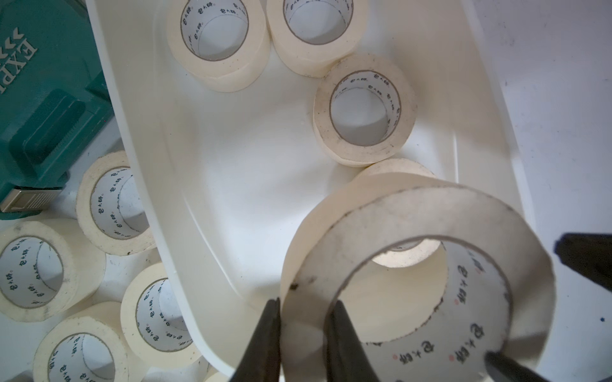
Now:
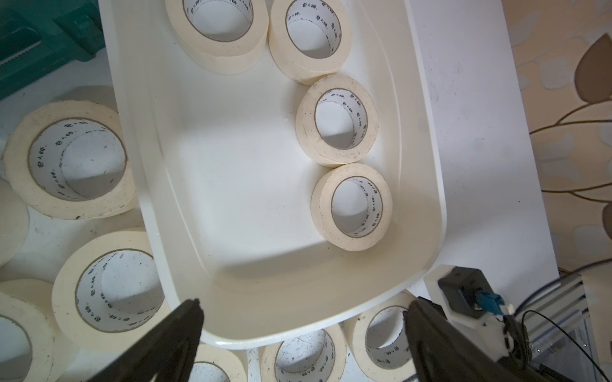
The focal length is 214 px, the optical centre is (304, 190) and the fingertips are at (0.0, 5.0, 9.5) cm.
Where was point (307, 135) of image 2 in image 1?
[323, 138]
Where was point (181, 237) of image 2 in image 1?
[207, 266]
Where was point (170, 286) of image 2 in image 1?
[191, 322]
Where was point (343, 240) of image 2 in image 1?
[384, 255]
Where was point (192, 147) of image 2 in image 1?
[213, 173]
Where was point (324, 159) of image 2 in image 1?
[348, 161]
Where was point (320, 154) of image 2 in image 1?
[342, 157]
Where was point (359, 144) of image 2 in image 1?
[392, 134]
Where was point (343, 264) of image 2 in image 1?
[387, 279]
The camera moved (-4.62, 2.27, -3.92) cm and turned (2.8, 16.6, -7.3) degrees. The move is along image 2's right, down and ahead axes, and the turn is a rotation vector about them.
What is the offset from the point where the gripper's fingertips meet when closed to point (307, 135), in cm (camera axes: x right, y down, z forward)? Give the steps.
Match in image 1: (323, 138)
Lens distortion: small
With the camera's turn undone = (323, 138) rotated by (-2.8, -16.6, 7.3) degrees = (267, 147)
Shift in x = 267 - 307 = -40 px
Pixels from centre = 267 - 304 = -37 px
Depth = (focal length * move right - pixels from centre * move ahead) / shift = (214 * (-4.62) - (-37) * (-3.92)) / (-40) = (-988.68 - 145.04) / (-40) = -1133.72 / (-40) = 28.3 cm
Right of the camera ≈ 0.3 cm
Down from the camera ≈ -6.8 cm
Offset = (right, down, depth) - fingertips = (0.3, -6.8, 28.3) - (0.0, 5.0, 9.5) = (0.3, -11.8, 18.8) cm
Between the fingers? no
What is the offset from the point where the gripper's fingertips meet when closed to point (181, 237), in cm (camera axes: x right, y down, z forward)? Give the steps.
Match in image 1: (207, 266)
Lens distortion: small
With the camera's turn undone = (207, 266) rotated by (-2.8, -16.6, 7.3) degrees = (102, 275)
Shift in x = 102 - 181 = -79 px
Pixels from centre = 102 - 304 = -202 px
Depth = (focal length * move right - pixels from centre * move ahead) / shift = (214 * (-4.62) - (-202) * (-3.92)) / (-79) = (-988.68 - 791.84) / (-79) = -1780.52 / (-79) = 22.5 cm
Right of the camera ≈ -13.0 cm
Down from the camera ≈ 4.7 cm
Offset = (right, down, depth) - fingertips = (-13.0, 4.7, 22.5) - (0.0, 5.0, 9.5) = (-13.0, -0.3, 13.0) cm
Between the fingers? no
